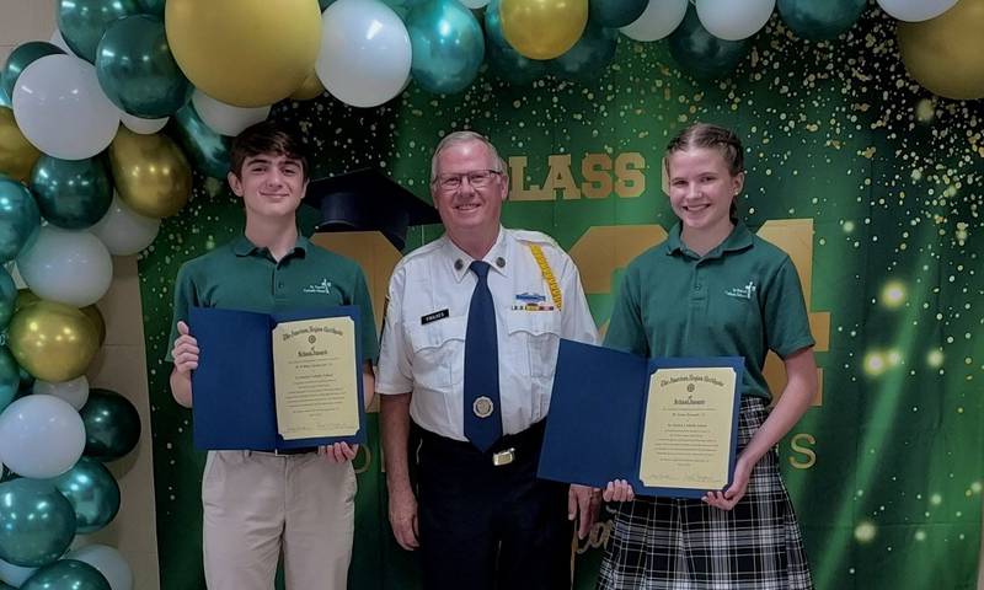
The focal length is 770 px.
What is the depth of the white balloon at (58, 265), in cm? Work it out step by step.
Opposite edges: (16, 264), (113, 264)
Actual size ~ 28.2 cm
Apparent size = 113 - 16 = 97 px
Depth = focal length * actual size / apparent size = 770 * 28.2 / 97 = 223.9 cm
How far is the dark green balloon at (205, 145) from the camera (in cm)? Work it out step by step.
Opposite edges: (173, 116), (229, 169)
Actual size ~ 22.6 cm
Apparent size = sqrt((229 - 173)**2 + (169 - 116)**2) = 77 px
Depth = focal length * actual size / apparent size = 770 * 22.6 / 77 = 226.0 cm
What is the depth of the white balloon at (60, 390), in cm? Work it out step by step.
Opposite edges: (36, 379), (87, 398)
Actual size ~ 16.6 cm
Apparent size = sqrt((87 - 36)**2 + (398 - 379)**2) = 54 px
Depth = focal length * actual size / apparent size = 770 * 16.6 / 54 = 236.7 cm
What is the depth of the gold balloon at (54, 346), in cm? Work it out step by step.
Opposite edges: (7, 341), (101, 341)
Actual size ~ 26.9 cm
Apparent size = 101 - 7 = 94 px
Depth = focal length * actual size / apparent size = 770 * 26.9 / 94 = 220.4 cm
